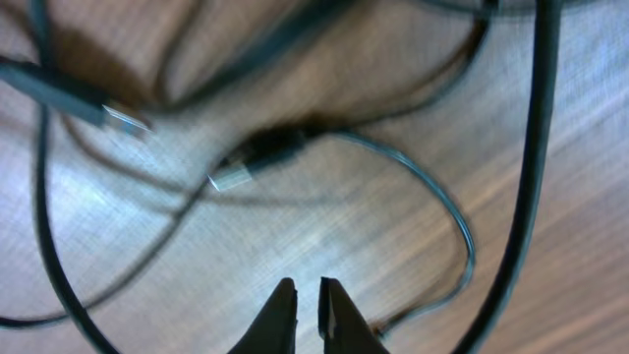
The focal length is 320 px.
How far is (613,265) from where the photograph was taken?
0.488 ft

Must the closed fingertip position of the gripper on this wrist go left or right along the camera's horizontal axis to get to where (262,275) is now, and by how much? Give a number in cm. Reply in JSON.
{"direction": "left", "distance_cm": 2.2}

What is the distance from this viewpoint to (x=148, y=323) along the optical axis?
164 mm

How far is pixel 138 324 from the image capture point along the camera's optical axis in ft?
0.54

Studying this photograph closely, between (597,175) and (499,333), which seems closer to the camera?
(597,175)

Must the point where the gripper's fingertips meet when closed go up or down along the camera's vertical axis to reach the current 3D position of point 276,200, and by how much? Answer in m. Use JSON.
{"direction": "up", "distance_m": 0.025}

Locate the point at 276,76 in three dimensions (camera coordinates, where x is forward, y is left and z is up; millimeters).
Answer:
(106, 12, 33)

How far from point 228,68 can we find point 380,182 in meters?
0.07

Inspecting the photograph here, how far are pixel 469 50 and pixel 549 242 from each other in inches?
3.85

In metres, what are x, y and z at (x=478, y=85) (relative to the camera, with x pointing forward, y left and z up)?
(0.108, -0.057, 0.031)

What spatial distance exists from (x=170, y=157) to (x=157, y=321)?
0.10m

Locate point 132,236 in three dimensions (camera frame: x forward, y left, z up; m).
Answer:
(0.137, 0.078, -0.026)

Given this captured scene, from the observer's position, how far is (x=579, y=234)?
13.9 centimetres

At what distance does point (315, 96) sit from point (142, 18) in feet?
0.19

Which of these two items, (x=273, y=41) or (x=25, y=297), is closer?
(x=273, y=41)

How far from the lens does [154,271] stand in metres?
0.15

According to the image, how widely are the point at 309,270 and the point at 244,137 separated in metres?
0.07

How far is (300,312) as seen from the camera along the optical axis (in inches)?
6.34

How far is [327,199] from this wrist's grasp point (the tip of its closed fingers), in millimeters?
44

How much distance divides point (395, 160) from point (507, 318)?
0.380ft

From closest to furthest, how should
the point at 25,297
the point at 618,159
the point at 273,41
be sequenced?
the point at 273,41 → the point at 618,159 → the point at 25,297

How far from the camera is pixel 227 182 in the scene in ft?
0.40

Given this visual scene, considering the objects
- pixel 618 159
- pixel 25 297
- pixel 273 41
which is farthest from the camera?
pixel 25 297

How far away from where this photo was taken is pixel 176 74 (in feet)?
0.35

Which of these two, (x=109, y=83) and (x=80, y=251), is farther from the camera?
(x=80, y=251)

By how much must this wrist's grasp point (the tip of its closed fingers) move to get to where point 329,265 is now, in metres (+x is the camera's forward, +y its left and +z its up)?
(0.051, -0.009, -0.006)

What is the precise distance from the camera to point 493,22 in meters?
0.10
